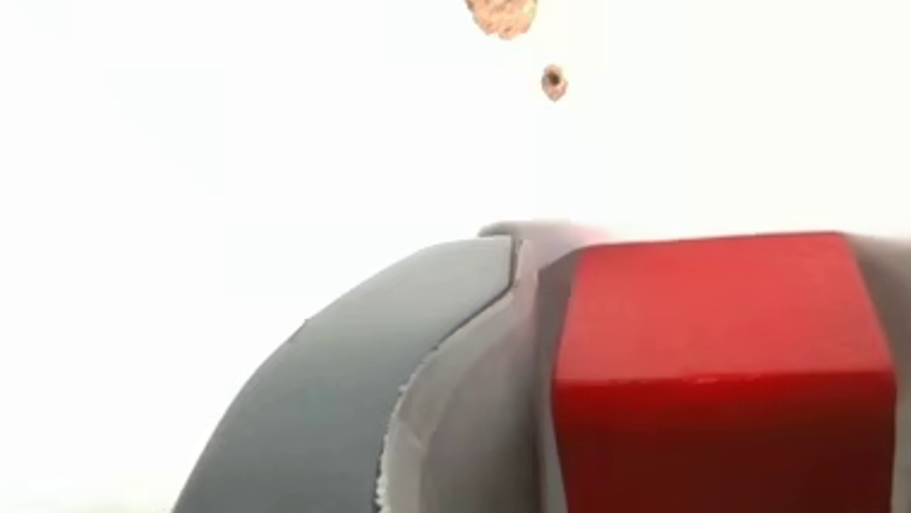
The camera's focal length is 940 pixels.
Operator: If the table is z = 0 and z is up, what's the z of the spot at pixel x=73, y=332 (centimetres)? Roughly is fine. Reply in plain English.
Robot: Its height is 0 centimetres.
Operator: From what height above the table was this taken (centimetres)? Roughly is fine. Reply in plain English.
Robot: It's 13 centimetres up.
